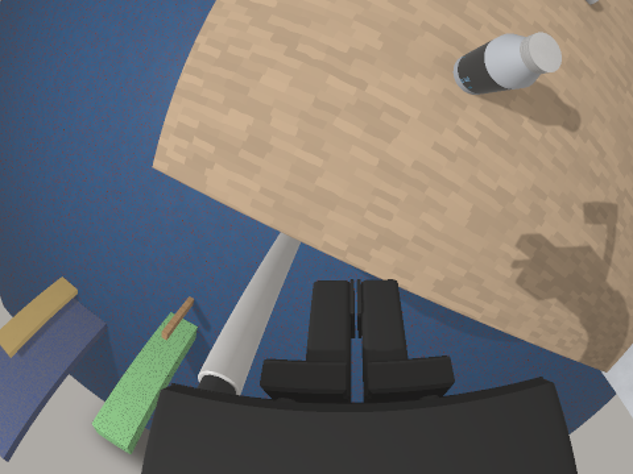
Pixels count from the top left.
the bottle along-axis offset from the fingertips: 14 centimetres
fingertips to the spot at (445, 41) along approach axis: 26 centimetres
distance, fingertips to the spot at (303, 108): 24 centimetres
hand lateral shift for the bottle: 12 centimetres right
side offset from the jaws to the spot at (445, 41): 10 centimetres right
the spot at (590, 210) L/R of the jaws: right
